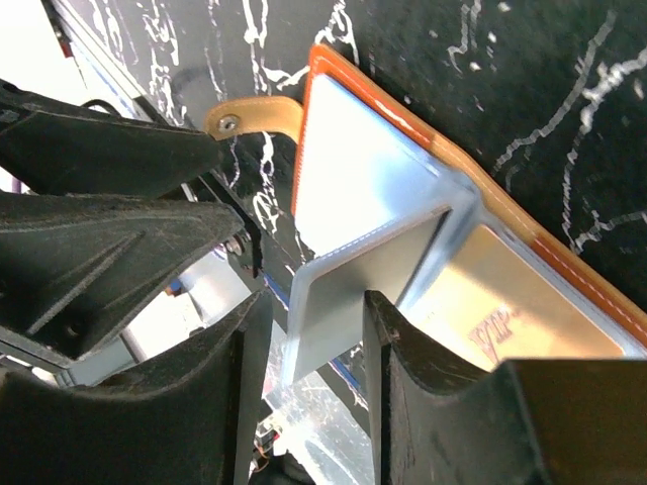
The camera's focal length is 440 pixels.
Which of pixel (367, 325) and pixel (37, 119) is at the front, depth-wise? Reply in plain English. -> Pretty sure it's pixel (367, 325).
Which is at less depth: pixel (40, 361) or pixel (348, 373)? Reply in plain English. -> That would be pixel (40, 361).
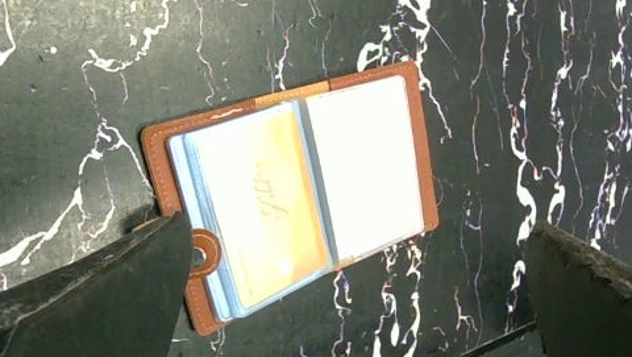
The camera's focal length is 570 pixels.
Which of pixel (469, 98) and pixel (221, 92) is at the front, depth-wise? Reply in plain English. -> Pretty sure it's pixel (221, 92).
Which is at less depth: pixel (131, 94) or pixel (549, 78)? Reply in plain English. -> That would be pixel (131, 94).
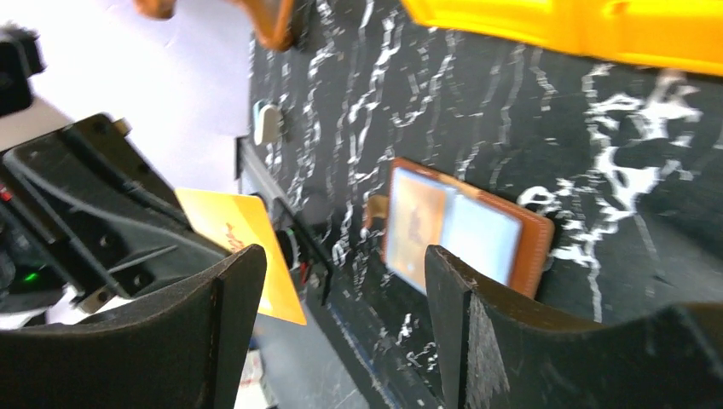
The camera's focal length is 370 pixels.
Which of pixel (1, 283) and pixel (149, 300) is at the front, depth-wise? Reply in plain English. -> Pretty sure it's pixel (149, 300).
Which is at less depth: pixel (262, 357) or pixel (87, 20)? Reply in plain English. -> That would be pixel (87, 20).
